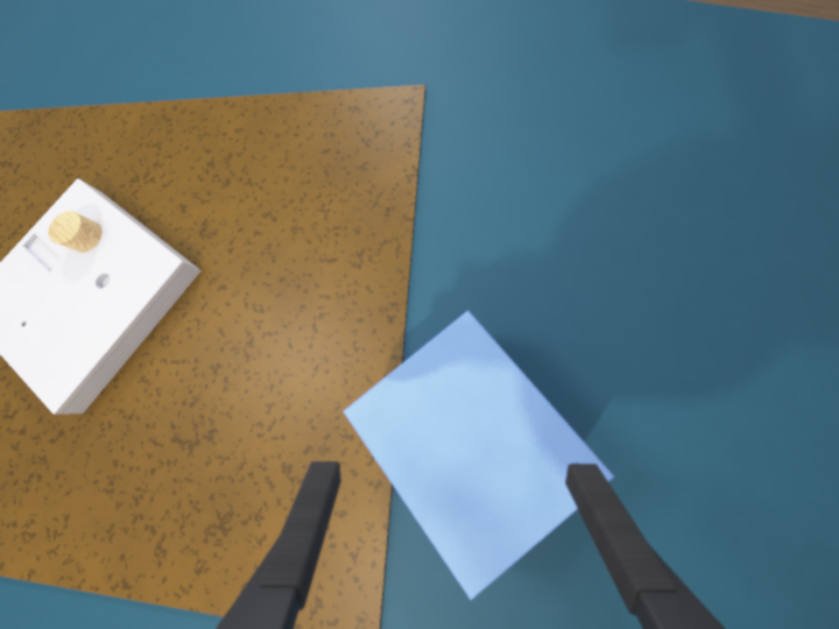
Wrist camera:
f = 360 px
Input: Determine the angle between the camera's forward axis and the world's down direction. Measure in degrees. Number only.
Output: 16
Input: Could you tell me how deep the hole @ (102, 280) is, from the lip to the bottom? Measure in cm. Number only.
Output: 0.5
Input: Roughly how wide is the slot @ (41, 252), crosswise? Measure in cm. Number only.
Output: 1.3
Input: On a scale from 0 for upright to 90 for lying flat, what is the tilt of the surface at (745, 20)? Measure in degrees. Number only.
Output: 90
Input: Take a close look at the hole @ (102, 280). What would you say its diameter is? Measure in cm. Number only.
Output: 1.2
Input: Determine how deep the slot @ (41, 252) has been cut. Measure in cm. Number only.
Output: 0.4
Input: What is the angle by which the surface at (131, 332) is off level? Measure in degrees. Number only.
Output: 89
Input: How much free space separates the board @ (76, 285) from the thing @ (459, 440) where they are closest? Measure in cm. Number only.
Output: 17.4
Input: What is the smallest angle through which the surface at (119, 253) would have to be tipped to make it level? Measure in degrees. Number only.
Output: 0
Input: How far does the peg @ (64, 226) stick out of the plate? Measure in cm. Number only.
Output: 1.6
